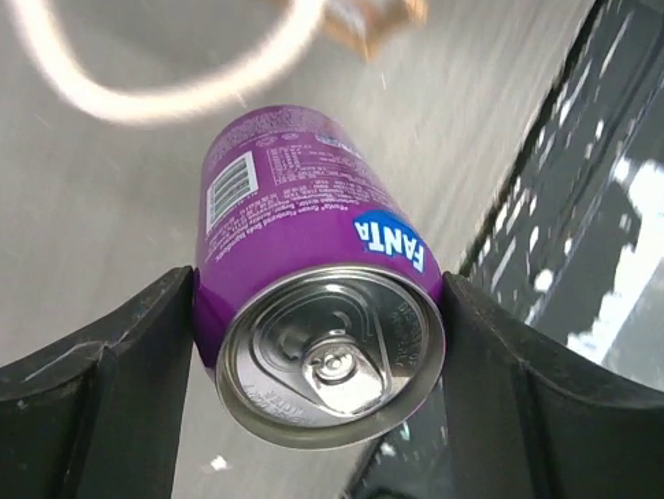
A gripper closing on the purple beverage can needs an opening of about 5.7 cm.
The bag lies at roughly 33.4 cm from the camera.
